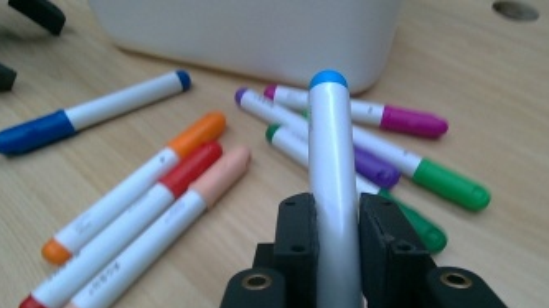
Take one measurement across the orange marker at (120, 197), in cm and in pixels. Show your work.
Physical size ≈ 13.2 cm
Opposite edges: (46, 259), (222, 115)
Apparent size = √((222 - 46)² + (259 - 115)²) = 227 px
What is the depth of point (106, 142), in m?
0.247
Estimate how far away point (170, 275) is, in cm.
19.1
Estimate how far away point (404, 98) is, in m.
0.289
